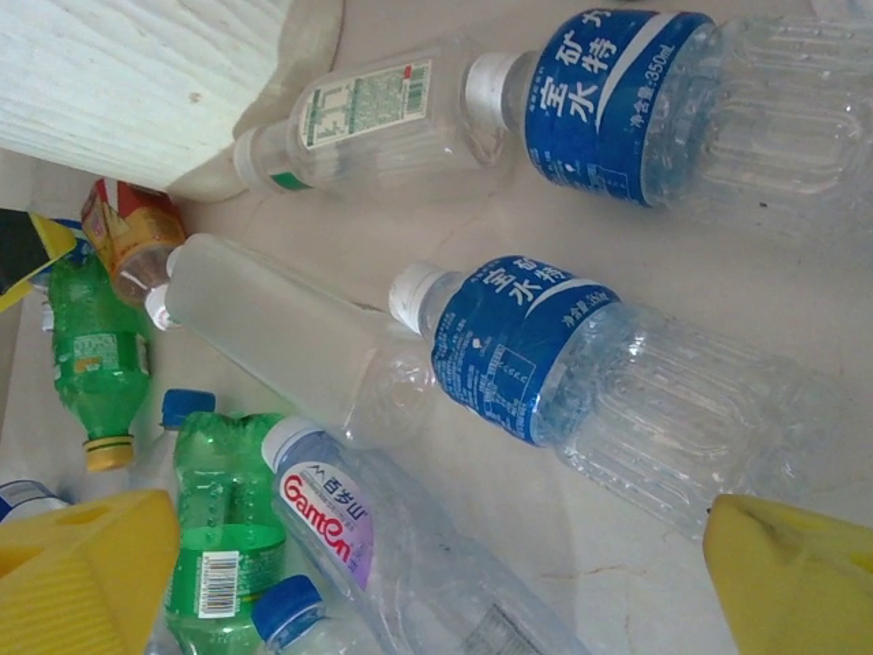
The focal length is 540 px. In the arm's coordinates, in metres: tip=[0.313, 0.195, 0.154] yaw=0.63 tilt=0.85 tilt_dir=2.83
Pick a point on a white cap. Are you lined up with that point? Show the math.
White cap: pixel (413, 283)
Where the gripper would land if it went straight down: (598, 480)
Gap right in the picture ~ -0.076 m
Gap up in the picture ~ 0.076 m
Picture right, in the arm's axes = (cos(yaw), sin(yaw)) = (cos(0.63), sin(0.63)) = (0.808, 0.589)
Picture up, in the arm's axes = (-sin(yaw), cos(yaw)) = (-0.589, 0.808)
Move = gap right * picture right + gap up * picture up = -0.076 * (0.808, 0.589) + 0.076 * (-0.589, 0.808) = (-0.106, 0.017) m
Goal = tip + move = (0.313, 0.195) + (-0.106, 0.017) = (0.207, 0.212) m
Length of the move = sqrt((-0.106)**2 + 0.017**2) = 0.107 m
Lined up (within 0.02 m)? 0.107 >= 0.02, so no
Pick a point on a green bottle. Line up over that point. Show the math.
Green bottle: pixel (101, 362)
Where the gripper would land if it went straight down: (598, 480)
Gap right in the picture ~ -0.354 m
Gap up in the picture ~ 0.060 m
Picture right, in the arm's axes = (cos(yaw), sin(yaw)) = (cos(0.63), sin(0.63)) = (0.808, 0.589)
Picture up, in the arm's axes = (-sin(yaw), cos(yaw)) = (-0.589, 0.808)
Move = gap right * picture right + gap up * picture up = -0.354 * (0.808, 0.589) + 0.060 * (-0.589, 0.808) = (-0.321, -0.160) m
Goal = tip + move = (0.313, 0.195) + (-0.321, -0.160) = (-0.008, 0.035) m
Length of the move = sqrt((-0.321)**2 + (-0.160)**2) = 0.359 m
Lined up before moving (within 0.02 m)? 0.359 >= 0.02, so no
